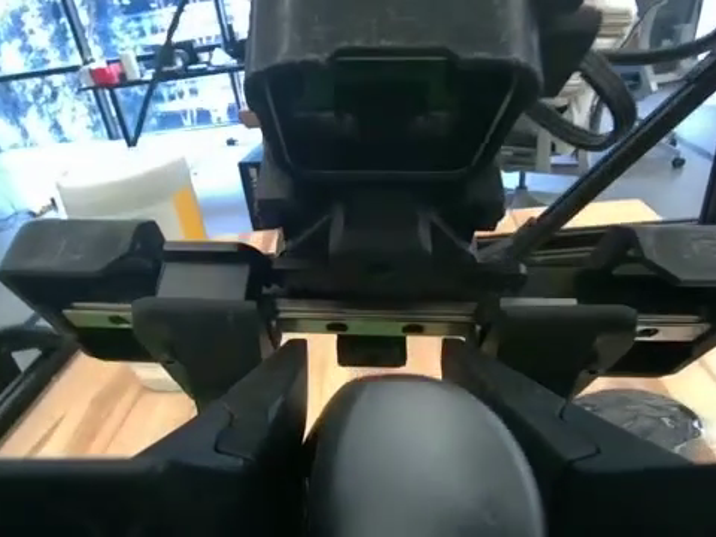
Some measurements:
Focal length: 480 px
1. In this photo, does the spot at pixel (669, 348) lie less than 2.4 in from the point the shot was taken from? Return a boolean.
False
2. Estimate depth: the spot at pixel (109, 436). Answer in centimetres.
41.5 cm
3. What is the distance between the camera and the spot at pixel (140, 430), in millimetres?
417 mm
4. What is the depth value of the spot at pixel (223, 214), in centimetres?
310.7 cm
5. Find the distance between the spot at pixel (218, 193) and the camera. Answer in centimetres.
348.9 cm
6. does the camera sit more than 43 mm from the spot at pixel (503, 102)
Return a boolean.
True
